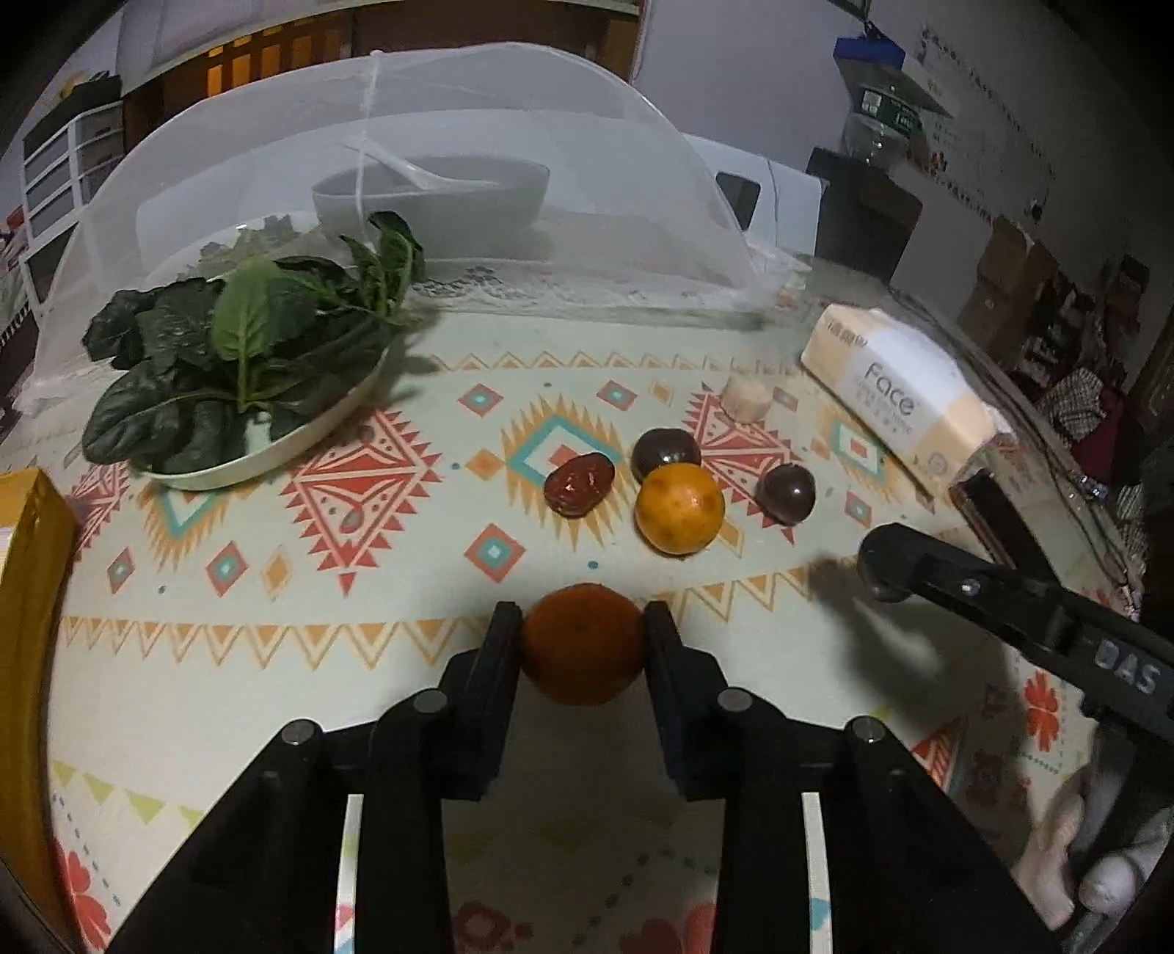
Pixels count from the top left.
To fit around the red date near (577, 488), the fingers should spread 2.0 cm.
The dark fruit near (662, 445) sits 18.2 cm from the camera.
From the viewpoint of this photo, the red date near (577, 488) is 17.1 cm away.
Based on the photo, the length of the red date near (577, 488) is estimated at 3.1 cm.
